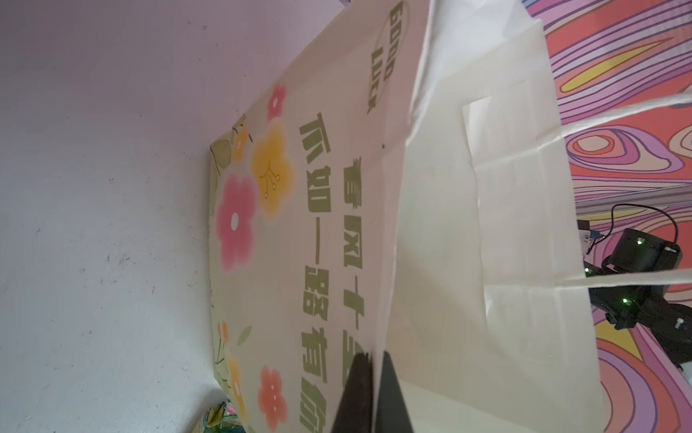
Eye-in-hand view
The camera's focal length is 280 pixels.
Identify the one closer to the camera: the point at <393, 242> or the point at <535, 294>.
the point at <393, 242>

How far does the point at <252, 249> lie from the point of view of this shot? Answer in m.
~0.176 m

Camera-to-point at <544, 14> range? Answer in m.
~0.414 m

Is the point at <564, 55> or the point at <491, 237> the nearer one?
the point at <491, 237>

